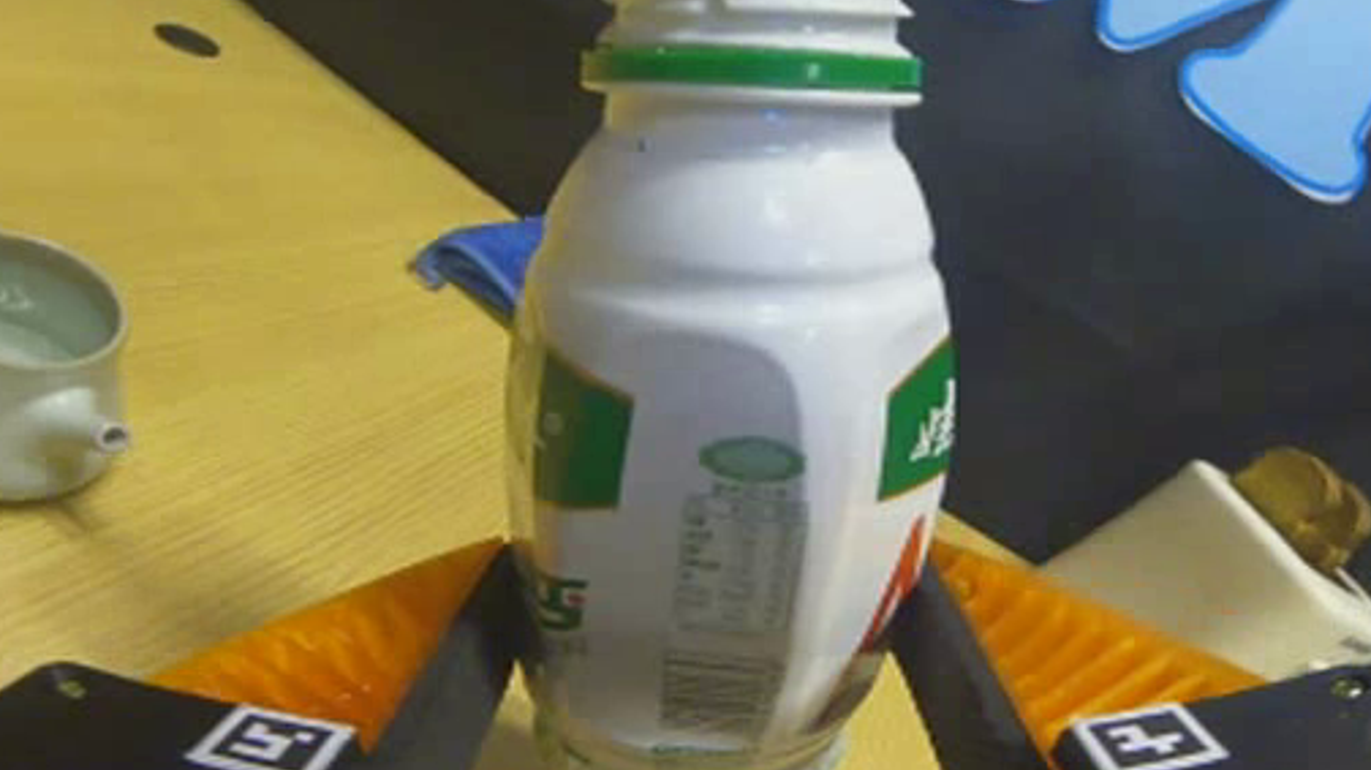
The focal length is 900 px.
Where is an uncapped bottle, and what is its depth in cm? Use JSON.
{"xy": [727, 409], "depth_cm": 9.8}
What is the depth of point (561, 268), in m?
0.106
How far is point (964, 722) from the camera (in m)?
0.100
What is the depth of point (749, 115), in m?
0.097
